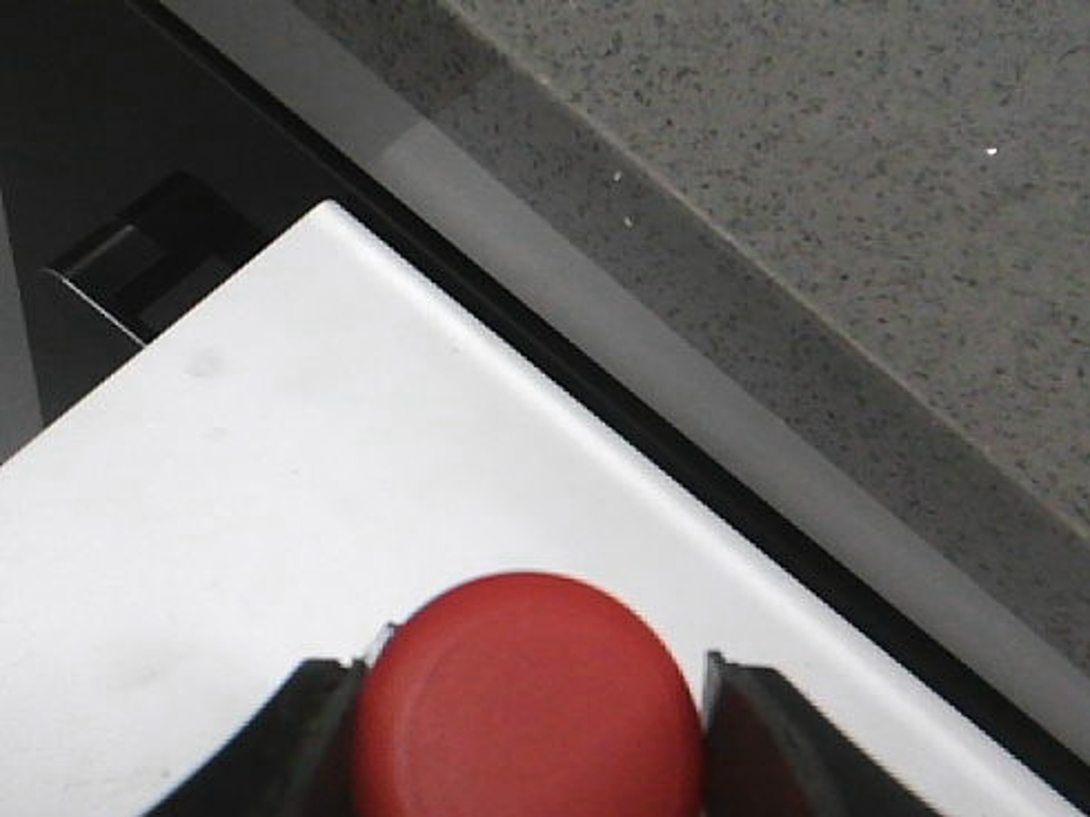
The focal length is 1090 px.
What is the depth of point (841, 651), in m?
0.36
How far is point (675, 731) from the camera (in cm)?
11.5
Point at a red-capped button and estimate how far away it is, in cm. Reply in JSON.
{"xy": [526, 773], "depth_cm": 10.8}
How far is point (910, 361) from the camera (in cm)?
28.3
